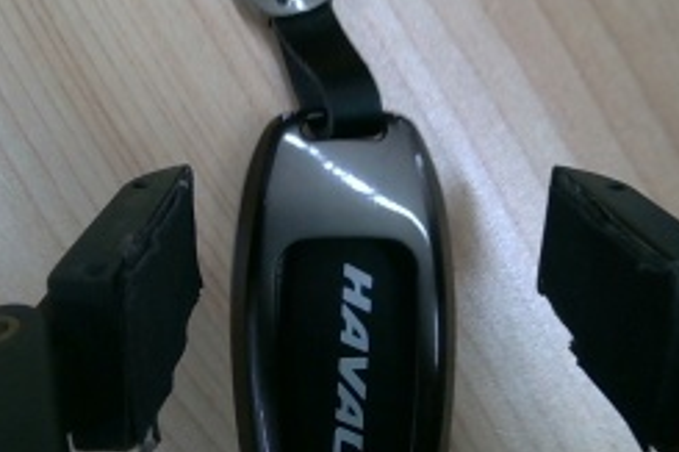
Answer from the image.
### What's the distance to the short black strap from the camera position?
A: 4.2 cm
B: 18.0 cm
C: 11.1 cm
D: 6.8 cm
C

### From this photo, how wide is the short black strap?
1.5 cm.

